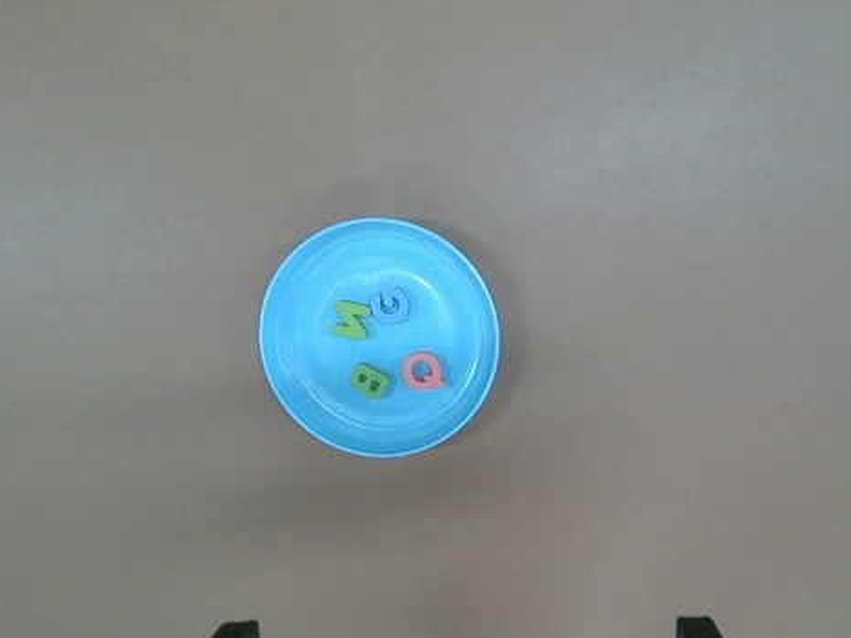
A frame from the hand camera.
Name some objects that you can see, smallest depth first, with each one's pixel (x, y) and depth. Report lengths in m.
1. green letter: [351, 313], 0.593 m
2. blue plate: [379, 337], 0.599 m
3. green letter: [370, 380], 0.601 m

